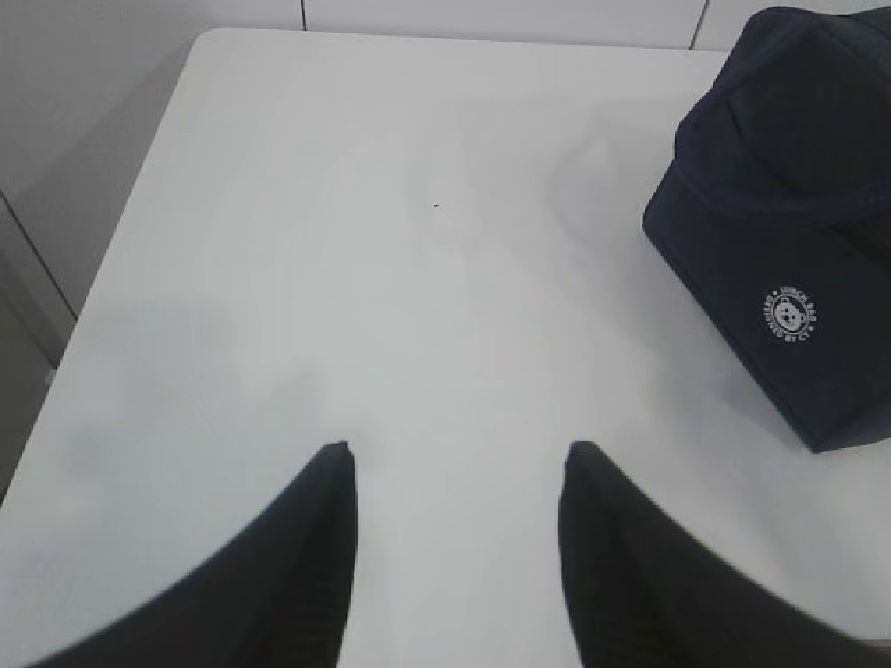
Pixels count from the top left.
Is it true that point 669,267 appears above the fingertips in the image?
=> Yes.
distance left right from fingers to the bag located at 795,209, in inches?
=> 6.7 in to the right.
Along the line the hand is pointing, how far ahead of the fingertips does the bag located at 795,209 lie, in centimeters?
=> About 23.7 cm.
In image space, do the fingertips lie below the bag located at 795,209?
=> Yes.
